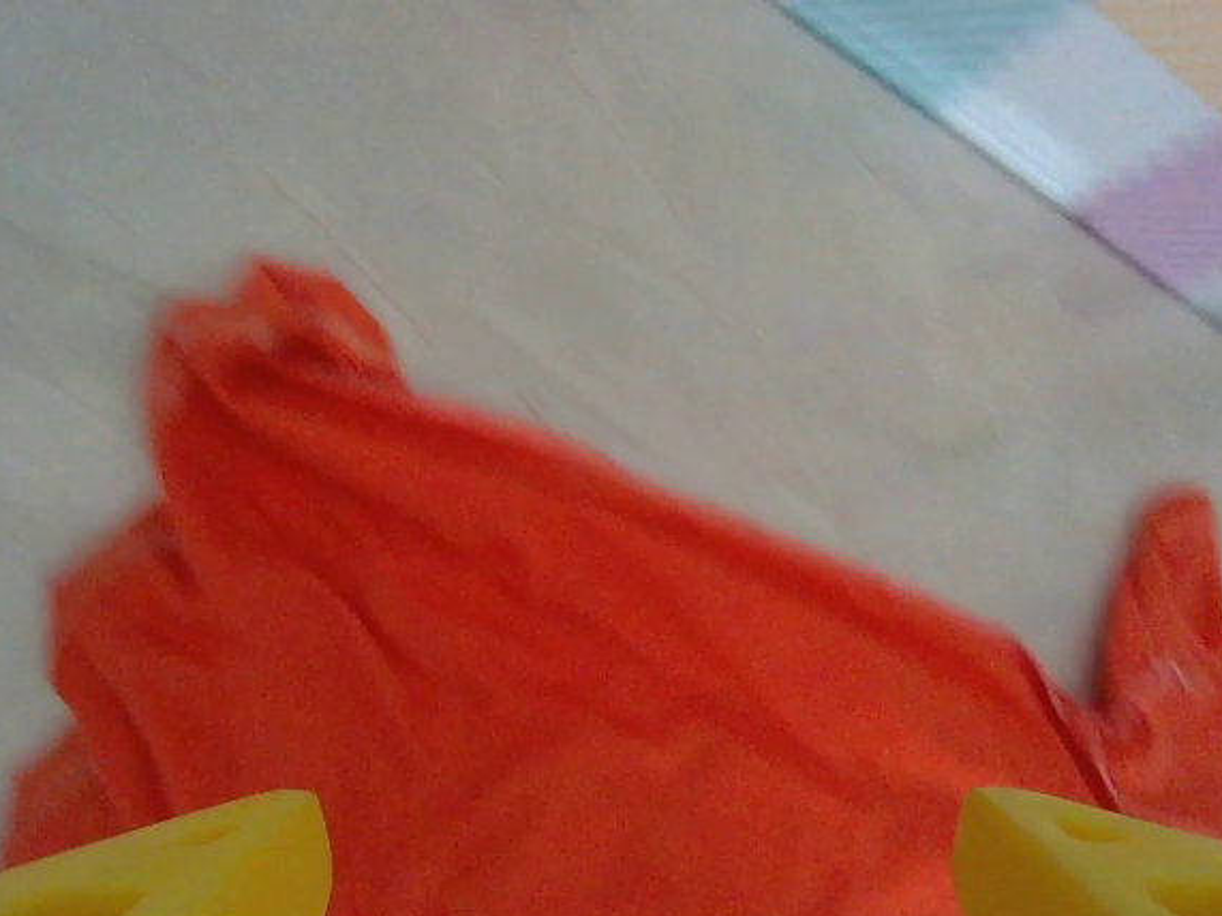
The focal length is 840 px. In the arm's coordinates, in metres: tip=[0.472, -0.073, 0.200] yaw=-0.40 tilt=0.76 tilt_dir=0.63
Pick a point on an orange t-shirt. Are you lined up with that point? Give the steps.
Orange t-shirt: at (643, 758)
Spot straight below the gripper: (377, 733)
Offset right in the image ≈ 0.086 m
Offset up in the image ≈ -0.010 m
Image right, in the arm's axes = (cos(yaw), sin(yaw)) = (cos(-0.40), sin(-0.40)) = (0.921, -0.389)
Image up, in the arm's axes = (-sin(yaw), cos(yaw)) = (0.389, 0.921)
Move = offset right × image right + offset up × image up = 0.086 × (0.921, -0.389) + (-0.010) × (0.389, 0.921) = (0.075, -0.043) m
New position = tip + move = (0.472, -0.073) + (0.075, -0.043) = (0.547, -0.116) m
Distance to move = √(0.075² + (-0.043)²) = 0.086 m
Lined up (within 0.02 m)? 0.086 ≥ 0.02, so no
